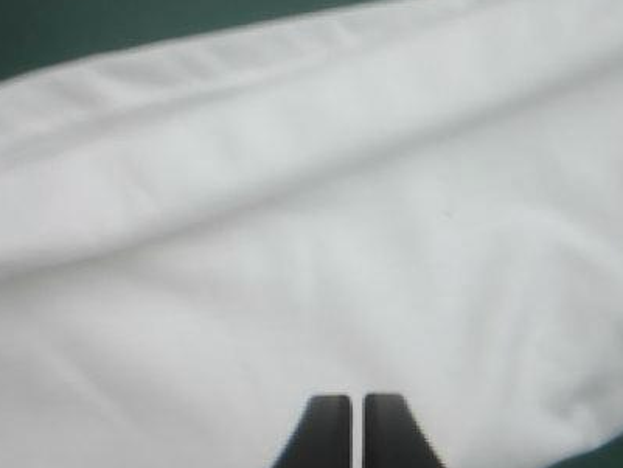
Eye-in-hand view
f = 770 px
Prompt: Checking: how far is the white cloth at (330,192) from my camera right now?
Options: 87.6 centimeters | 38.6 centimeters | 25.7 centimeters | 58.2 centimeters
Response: 25.7 centimeters

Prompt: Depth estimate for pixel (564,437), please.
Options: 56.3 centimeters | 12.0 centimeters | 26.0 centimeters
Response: 26.0 centimeters

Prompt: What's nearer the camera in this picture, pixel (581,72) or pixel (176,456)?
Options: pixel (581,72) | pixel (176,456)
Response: pixel (176,456)

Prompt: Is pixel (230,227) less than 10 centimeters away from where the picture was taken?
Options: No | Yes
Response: No

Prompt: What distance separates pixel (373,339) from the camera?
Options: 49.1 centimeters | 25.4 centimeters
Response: 25.4 centimeters

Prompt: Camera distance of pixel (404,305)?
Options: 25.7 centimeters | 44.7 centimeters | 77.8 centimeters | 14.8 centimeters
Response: 25.7 centimeters

